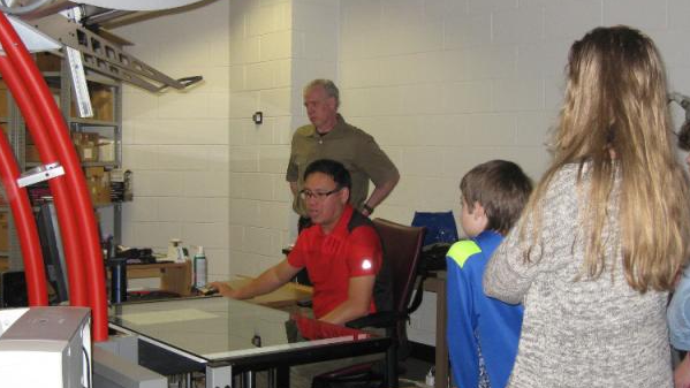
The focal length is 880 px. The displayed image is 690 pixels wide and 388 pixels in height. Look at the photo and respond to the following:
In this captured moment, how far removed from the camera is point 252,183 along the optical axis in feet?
21.5

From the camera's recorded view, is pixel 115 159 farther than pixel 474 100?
Yes

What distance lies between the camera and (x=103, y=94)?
6.68 metres

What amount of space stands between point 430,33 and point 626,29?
4.07m

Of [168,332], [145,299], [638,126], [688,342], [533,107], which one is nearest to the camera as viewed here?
[638,126]

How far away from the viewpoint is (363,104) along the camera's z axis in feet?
19.8

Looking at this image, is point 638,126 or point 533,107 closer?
point 638,126

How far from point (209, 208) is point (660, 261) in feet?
18.4

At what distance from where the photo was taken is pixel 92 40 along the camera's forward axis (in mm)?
2163

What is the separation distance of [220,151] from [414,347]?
7.42 feet

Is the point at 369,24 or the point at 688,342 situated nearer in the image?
the point at 688,342

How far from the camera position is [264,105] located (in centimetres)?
639

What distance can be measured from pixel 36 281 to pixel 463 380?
108 centimetres

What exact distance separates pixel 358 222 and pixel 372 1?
2823mm

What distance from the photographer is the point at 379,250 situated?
347 cm

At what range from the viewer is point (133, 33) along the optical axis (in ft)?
22.6

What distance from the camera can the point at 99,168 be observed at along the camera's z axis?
6.25 metres

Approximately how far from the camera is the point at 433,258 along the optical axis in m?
4.64

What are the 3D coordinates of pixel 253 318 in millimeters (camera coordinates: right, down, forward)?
(-297, 406, 2867)

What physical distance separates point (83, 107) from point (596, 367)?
136 centimetres

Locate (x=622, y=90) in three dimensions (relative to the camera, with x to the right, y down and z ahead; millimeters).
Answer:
(467, -174, 1481)

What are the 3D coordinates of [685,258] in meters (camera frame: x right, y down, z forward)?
(0.59, 0.11, 1.52)

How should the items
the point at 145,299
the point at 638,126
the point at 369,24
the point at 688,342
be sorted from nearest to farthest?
the point at 638,126, the point at 688,342, the point at 145,299, the point at 369,24
